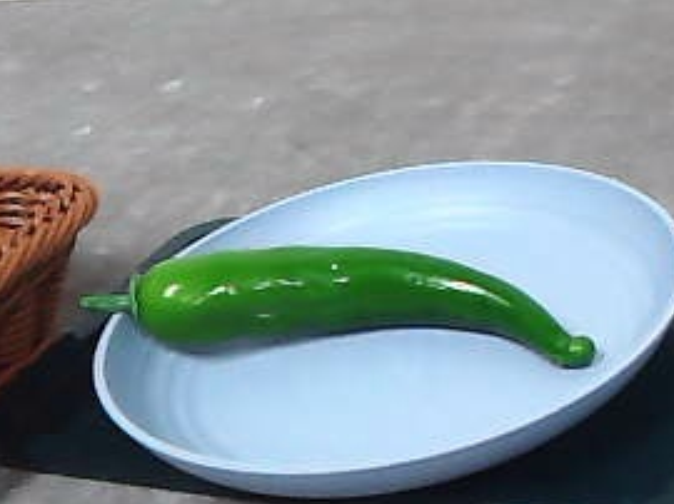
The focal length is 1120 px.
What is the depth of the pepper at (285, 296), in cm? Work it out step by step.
Physical size: about 14.2 cm
Edges: (131, 288), (548, 312)
Apparent size = sqrt((548 - 131)^2 + (312 - 288)^2) = 418 px
Distance = focal length * physical size / apparent size = 1120 * 14.2 / 418 = 38.0 cm
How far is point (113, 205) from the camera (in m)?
0.553
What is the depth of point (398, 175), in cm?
45.3
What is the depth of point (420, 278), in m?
0.385
